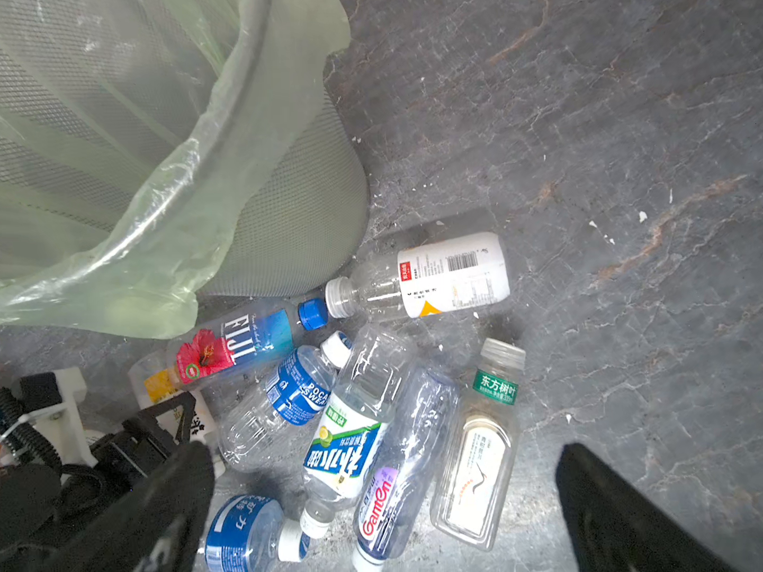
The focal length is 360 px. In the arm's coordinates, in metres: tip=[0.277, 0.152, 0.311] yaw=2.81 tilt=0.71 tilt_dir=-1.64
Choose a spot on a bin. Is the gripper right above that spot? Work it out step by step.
Bin: pixel (296, 213)
Spot straight below the gripper: (453, 368)
Gap right in the picture ≈ -0.100 m
Gap up in the picture ≈ 0.112 m
Picture right, in the arm's axes = (cos(yaw), sin(yaw)) = (cos(2.81), sin(2.81)) = (-0.946, 0.326)
Picture up, in the arm's axes = (-sin(yaw), cos(yaw)) = (-0.326, -0.946)
Move = gap right × picture right + gap up × picture up = -0.100 × (-0.946, 0.326) + 0.112 × (-0.326, -0.946) = (0.058, -0.139) m
Goal = tip + move = (0.277, 0.152) + (0.058, -0.139) = (0.335, 0.013) m
Length of the move = √(0.058² + (-0.139)²) = 0.151 m
Lined up (within 0.02 m)? 0.151 ≥ 0.02, so no
